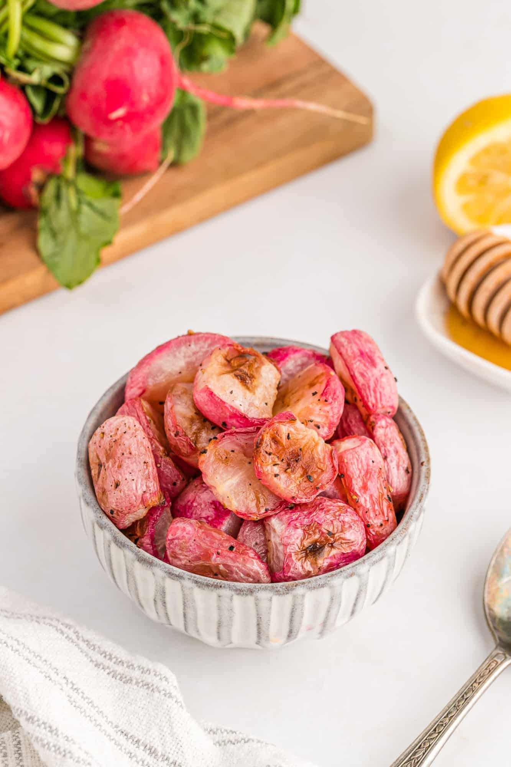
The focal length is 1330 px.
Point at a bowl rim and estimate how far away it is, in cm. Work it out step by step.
Location: (234, 584)
Edge pixels: (78, 489), (421, 507)
Apparent size = sqrt((421 - 78)^2 + (507 - 489)^2) = 343 px
True size: about 11.1 cm
Distance = focal length * true size / apparent size = 1330 * 11.1 / 343 = 43.0 cm
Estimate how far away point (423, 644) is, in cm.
48.1
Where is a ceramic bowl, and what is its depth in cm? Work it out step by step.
Location: (248, 601)
Edge pixels: (97, 555), (401, 564)
Apparent size = sqrt((401 - 97)^2 + (564 - 555)^2) = 304 px
True size: about 9.8 cm
Distance = focal length * true size / apparent size = 1330 * 9.8 / 304 = 42.9 cm
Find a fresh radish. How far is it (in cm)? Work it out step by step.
Location: (143, 81)
Edge pixels: (76, 69), (366, 118)
Apparent size = sqrt((366 - 76)^2 + (118 - 69)^2) = 294 px
True size: about 13.1 cm
Distance = focal length * true size / apparent size = 1330 * 13.1 / 294 = 59.3 cm
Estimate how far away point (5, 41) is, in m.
0.577
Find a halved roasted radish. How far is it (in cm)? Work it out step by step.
Location: (124, 470)
Edge pixels: (114, 415), (130, 524)
Apparent size = sqrt((130 - 114)^2 + (524 - 415)^2) = 110 px
True size: about 3.5 cm
Distance = focal length * true size / apparent size = 1330 * 3.5 / 110 = 42.3 cm
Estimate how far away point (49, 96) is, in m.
0.613
